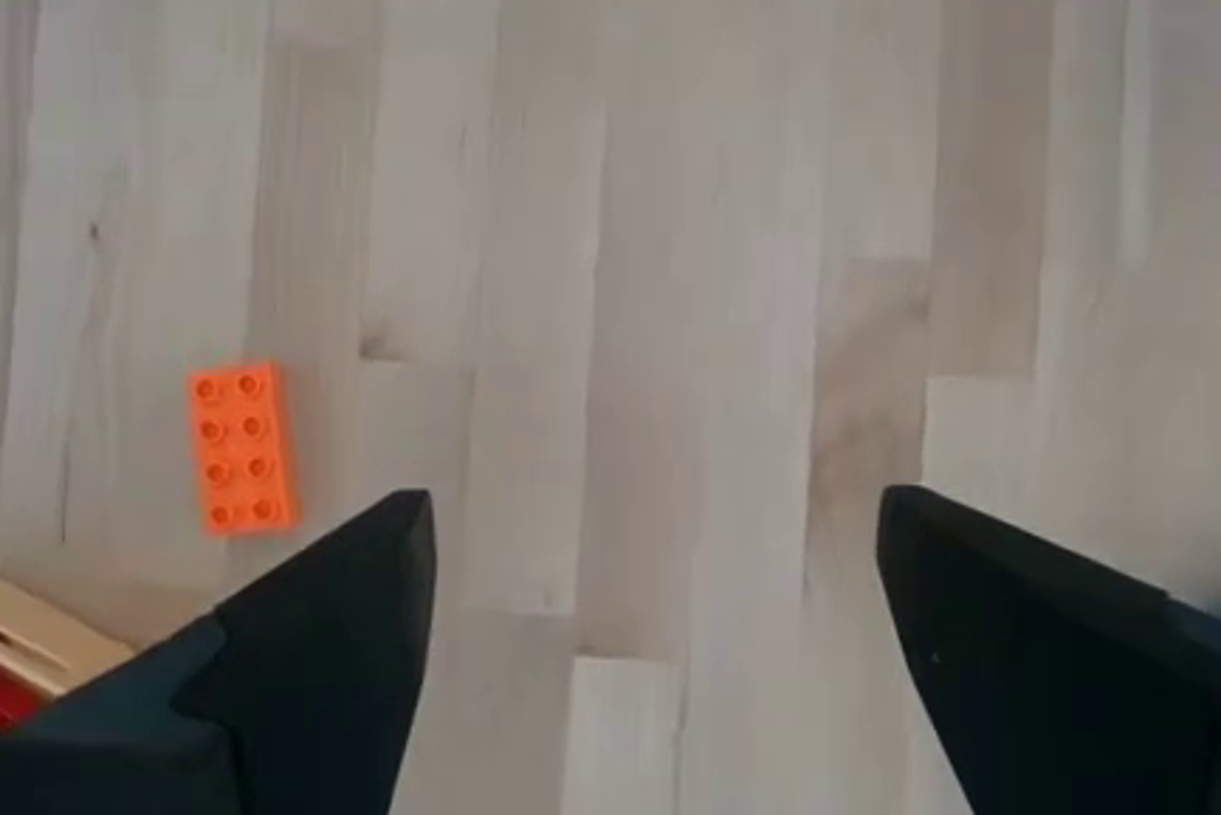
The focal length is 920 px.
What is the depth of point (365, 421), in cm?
37.4
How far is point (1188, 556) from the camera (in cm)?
38.7
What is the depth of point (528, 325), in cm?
37.8
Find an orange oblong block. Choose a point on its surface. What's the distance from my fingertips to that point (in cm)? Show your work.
Where the fingertips would meet: pixel (655, 538), depth ≈ 10.9 cm
Orange oblong block: pixel (232, 396), depth ≈ 35.3 cm
Forward = object depth − fingertip depth = 35.3 − 10.9 = 24.4 cm
Right of the fingertips ≈ -13.9 cm
Down from the fingertips ≈ -1.3 cm
Total distance = √(forward² + right² + down²) = √(24.4² + (-13.9)² + (-1.3)²) = 28.1 cm
